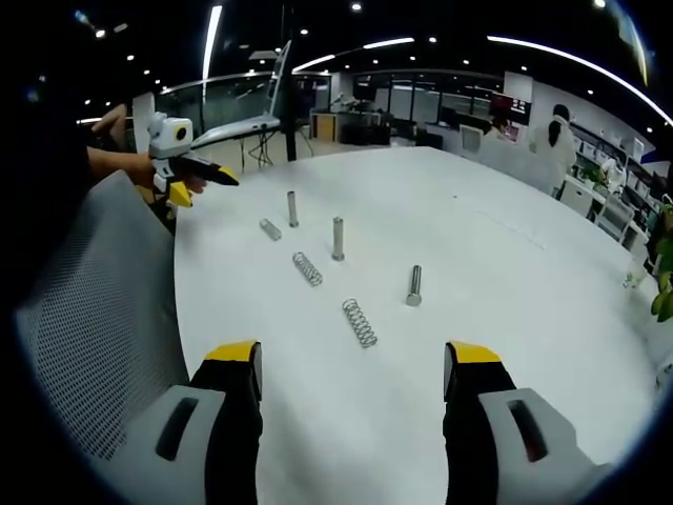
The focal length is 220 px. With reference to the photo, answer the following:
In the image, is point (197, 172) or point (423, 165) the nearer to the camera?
point (197, 172)

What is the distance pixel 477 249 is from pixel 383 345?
0.789 ft

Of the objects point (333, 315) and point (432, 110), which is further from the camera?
point (432, 110)

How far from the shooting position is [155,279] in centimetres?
25.2

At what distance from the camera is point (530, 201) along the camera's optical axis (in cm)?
57.1

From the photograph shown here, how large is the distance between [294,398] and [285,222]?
0.29 meters

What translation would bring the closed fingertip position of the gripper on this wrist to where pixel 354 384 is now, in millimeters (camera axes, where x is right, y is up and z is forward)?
(5, -50, 37)

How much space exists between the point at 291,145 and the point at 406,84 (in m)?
4.81

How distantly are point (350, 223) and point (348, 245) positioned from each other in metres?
0.07

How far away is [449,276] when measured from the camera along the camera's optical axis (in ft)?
0.89

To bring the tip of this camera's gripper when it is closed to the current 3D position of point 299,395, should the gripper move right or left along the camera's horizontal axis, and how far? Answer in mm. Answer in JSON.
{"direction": "left", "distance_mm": 41}

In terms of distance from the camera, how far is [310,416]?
0.455ft

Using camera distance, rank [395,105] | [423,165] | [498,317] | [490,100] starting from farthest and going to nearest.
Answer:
[395,105]
[490,100]
[423,165]
[498,317]

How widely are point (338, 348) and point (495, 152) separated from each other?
4.192ft

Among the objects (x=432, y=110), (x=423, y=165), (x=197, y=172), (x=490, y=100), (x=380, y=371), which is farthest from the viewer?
(x=432, y=110)

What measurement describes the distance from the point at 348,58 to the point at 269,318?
6.43 meters

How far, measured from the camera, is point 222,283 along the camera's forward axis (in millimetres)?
256

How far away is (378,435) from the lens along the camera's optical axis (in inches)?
4.92

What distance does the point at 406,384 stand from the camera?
0.525ft

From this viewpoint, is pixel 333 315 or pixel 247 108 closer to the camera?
pixel 333 315

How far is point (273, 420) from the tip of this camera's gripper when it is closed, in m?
0.09

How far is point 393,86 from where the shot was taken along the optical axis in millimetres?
4053

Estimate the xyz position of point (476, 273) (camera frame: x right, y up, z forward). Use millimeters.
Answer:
(188, -32, 276)

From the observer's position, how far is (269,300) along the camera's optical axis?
0.778 feet

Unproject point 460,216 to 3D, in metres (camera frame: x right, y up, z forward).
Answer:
(0.242, 0.072, 0.420)

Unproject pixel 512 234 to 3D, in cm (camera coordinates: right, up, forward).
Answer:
(35.6, 3.5, 37.4)

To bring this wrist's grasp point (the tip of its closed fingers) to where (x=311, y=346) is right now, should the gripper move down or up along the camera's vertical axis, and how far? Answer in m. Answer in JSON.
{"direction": "down", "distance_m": 0.028}
